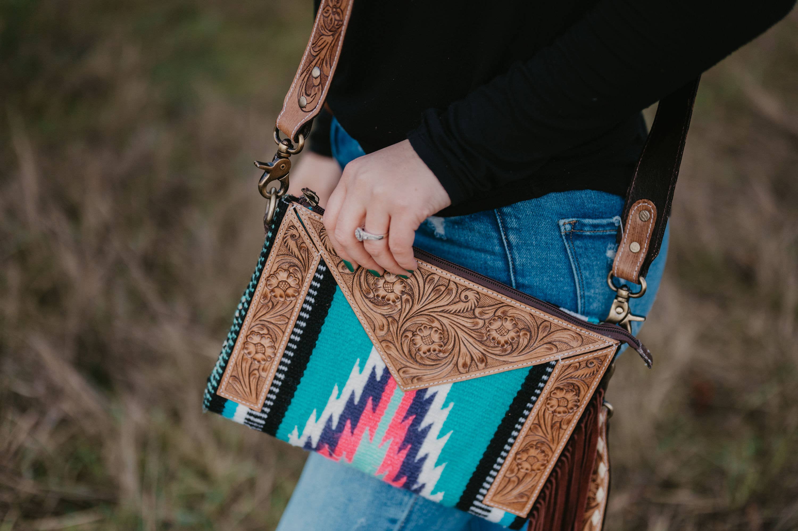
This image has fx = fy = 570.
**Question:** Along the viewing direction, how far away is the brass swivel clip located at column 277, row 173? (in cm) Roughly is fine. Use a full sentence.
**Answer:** From the lens, the brass swivel clip located at column 277, row 173 is about 41 cm away.

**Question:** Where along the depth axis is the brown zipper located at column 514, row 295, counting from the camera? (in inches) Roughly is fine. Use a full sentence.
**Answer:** The estimated depth of the brown zipper located at column 514, row 295 from the camera is 15 in.

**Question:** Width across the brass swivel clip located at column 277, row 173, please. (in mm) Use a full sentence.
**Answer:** Measured across, the brass swivel clip located at column 277, row 173 comes to 24 mm.

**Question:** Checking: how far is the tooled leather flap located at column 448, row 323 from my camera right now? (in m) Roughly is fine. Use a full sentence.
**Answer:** The tooled leather flap located at column 448, row 323 lies at roughly 0.41 m from the camera.

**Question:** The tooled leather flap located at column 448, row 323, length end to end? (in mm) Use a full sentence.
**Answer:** Measured along its longest side, the tooled leather flap located at column 448, row 323 is about 248 mm.

